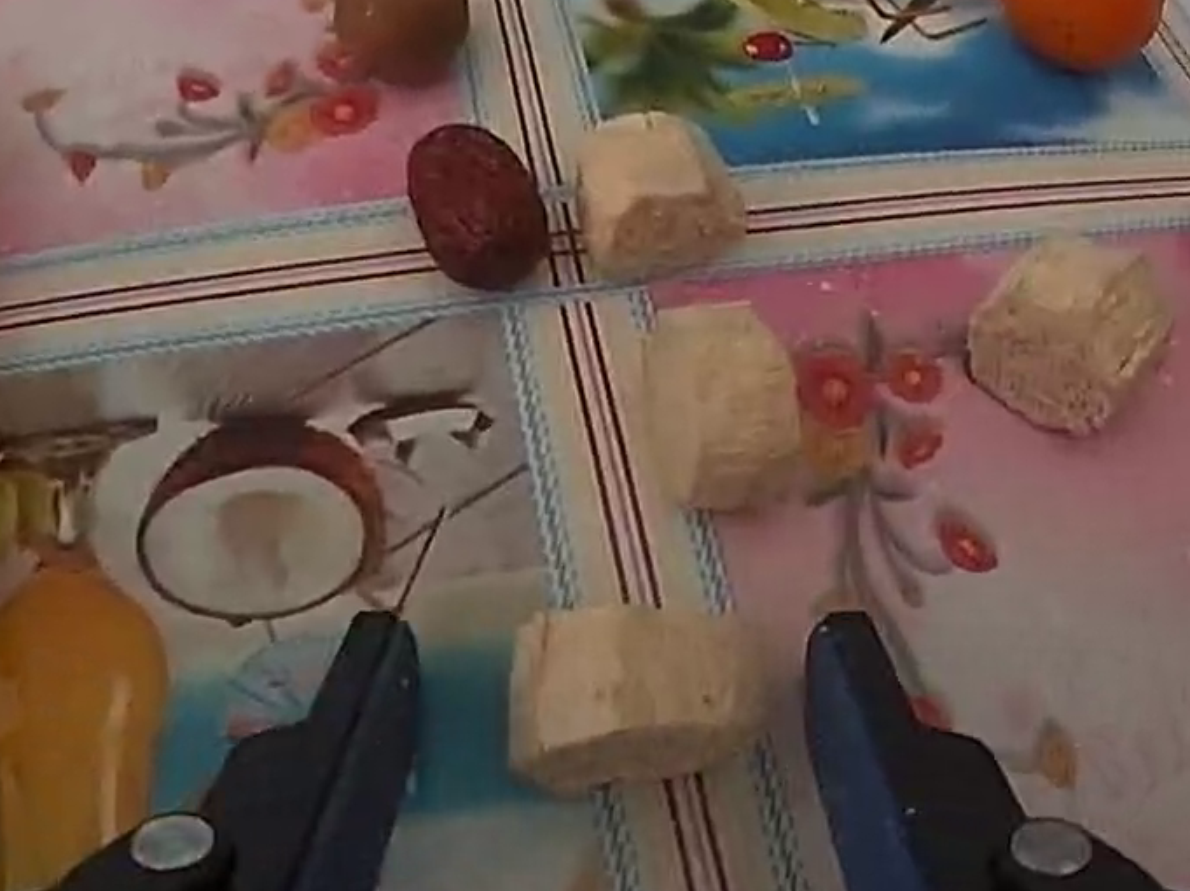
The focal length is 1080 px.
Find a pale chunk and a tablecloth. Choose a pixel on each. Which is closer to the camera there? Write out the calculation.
Pale chunk: at (636, 699), depth ≈ 10.5 cm
Tablecloth: at (196, 63), depth ≈ 18.1 cm
Depths: 10.5 < 18.1
Closer: pale chunk
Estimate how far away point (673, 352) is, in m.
0.133
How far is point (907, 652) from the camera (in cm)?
13.1
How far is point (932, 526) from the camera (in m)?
0.141
